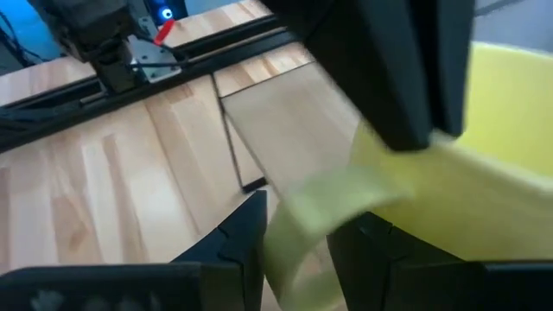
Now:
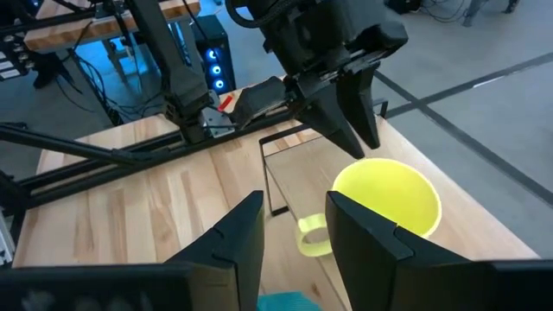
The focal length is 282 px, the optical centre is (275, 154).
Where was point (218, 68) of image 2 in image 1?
[168, 13]
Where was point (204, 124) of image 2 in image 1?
[132, 62]
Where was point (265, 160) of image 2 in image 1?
[223, 103]
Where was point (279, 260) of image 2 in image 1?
hidden
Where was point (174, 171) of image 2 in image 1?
[92, 136]
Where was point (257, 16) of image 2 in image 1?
moved
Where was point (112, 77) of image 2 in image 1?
[38, 28]
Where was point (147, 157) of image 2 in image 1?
[45, 117]
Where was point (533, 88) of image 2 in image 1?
[509, 30]
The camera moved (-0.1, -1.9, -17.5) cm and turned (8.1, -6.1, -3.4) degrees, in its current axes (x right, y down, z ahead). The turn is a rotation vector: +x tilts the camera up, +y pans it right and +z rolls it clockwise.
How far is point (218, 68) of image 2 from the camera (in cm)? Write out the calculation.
Match in image 1: (168, 13)
Lens distortion: small
With the camera's turn undone = (168, 13) rotated by (-8.1, 6.1, 3.4) degrees = (213, 59)
Parallax in y = 59 - 68 = -9 px, too small to triangulate
Depth ≈ 200.9 cm
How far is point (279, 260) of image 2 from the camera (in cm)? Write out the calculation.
Match in image 1: hidden, so can't triangulate
Depth ≈ 44.3 cm
